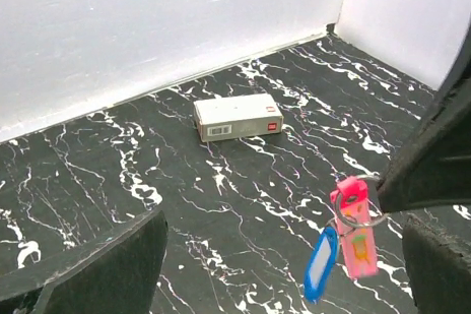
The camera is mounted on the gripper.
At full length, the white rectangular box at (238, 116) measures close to 11.3 cm.
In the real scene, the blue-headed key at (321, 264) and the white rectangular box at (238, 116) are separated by 35.9 cm, point to point.
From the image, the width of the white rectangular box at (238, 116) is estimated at 6.0 cm.
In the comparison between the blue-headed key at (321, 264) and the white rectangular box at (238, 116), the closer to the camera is the blue-headed key.
